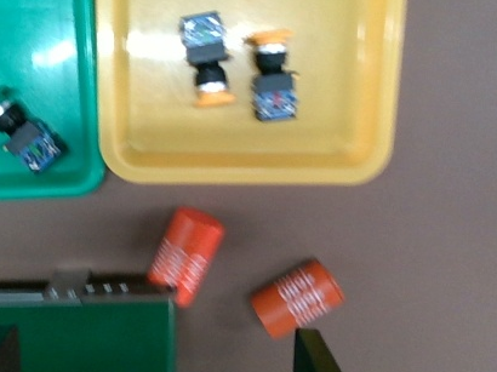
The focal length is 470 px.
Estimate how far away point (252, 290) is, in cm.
47.8
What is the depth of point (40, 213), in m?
0.450
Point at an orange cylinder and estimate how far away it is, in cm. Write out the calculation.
Position in the image: (306, 293)
Endpoints: (261, 319), (332, 278)
Size in the image = √((332 − 261)² + (319 − 278)²) = 82 px
Real size ≈ 7.9 cm
Distance from the camera = focal length × real size / size in the image = 470 × 7.9 / 82 = 45.3 cm
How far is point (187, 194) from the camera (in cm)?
45.6
